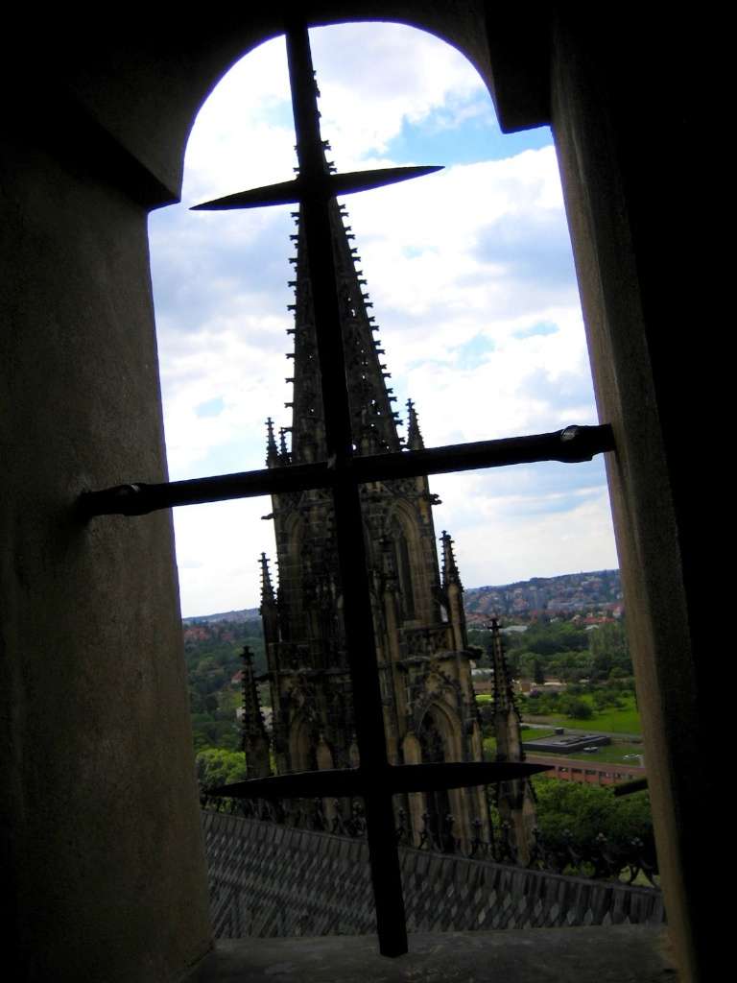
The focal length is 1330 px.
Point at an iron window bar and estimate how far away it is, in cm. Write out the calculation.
Location: (346, 505)
Opposite edges: (298, 24), (395, 952)
Size in the image = sqrt((395 - 298)^2 + (952 - 24)^2) = 933 px
True size ≈ 119.6 cm
Depth = focal length * true size / size in the image = 1330 * 119.6 / 933 = 170.5 cm
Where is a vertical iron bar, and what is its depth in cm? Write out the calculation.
Location: (349, 494)
Opposite edges: (294, 19), (397, 948)
Size in the image = sqrt((397 - 294)^2 + (948 - 19)^2) = 935 px
True size ≈ 120.4 cm
Depth = focal length * true size / size in the image = 1330 * 120.4 / 935 = 171.3 cm
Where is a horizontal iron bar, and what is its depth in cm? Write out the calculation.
Location: (354, 471)
Opposite edges: (79, 506), (613, 440)
Size in the image = sqrt((613 - 79)^2 + (506 - 440)^2) = 538 px
True size ≈ 68.0 cm
Depth = focal length * true size / size in the image = 1330 * 68.0 / 538 = 168.1 cm
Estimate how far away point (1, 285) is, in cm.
157.8
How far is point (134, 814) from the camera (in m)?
1.670
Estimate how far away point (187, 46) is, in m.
1.897
